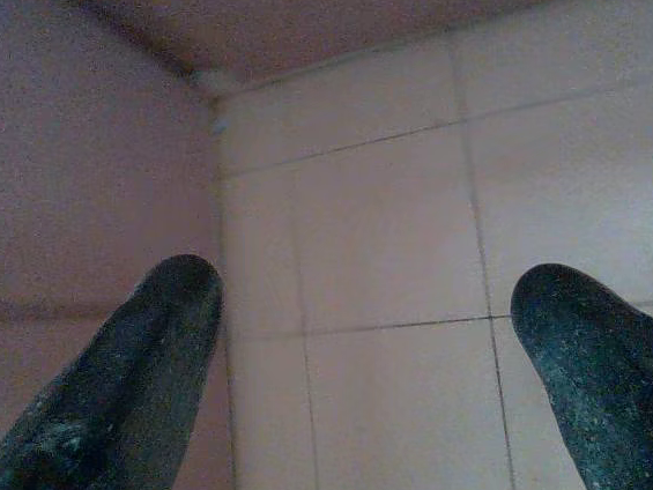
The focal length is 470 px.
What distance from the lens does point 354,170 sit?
75.6 centimetres

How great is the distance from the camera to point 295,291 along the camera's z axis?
31.30 inches

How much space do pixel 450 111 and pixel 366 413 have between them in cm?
47.6

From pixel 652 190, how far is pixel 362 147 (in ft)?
1.32

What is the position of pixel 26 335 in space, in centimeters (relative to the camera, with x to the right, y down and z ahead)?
(-28.3, 8.6, 45.0)

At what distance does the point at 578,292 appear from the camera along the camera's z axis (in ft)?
0.26

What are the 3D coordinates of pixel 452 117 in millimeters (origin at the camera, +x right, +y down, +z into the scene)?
(185, -187, 688)

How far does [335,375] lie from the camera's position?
75.5 cm

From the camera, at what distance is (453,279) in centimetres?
67.8

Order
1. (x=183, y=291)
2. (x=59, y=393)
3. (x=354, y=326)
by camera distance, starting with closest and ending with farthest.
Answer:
(x=59, y=393) → (x=183, y=291) → (x=354, y=326)

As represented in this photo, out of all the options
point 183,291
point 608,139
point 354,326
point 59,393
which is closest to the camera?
point 59,393

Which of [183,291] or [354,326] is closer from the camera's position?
[183,291]

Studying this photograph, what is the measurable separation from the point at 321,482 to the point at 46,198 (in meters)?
0.58

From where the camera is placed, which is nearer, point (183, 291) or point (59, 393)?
point (59, 393)

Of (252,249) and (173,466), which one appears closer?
(173,466)

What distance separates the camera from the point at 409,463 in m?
0.70

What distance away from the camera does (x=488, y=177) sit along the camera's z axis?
0.66 m

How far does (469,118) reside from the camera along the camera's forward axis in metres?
0.68

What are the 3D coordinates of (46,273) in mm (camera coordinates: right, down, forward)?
(-282, 29, 482)

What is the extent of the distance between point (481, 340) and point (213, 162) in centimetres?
55.0

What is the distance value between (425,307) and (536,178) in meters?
0.24

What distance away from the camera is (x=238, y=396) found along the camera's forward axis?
2.725ft

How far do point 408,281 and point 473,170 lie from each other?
0.614 ft
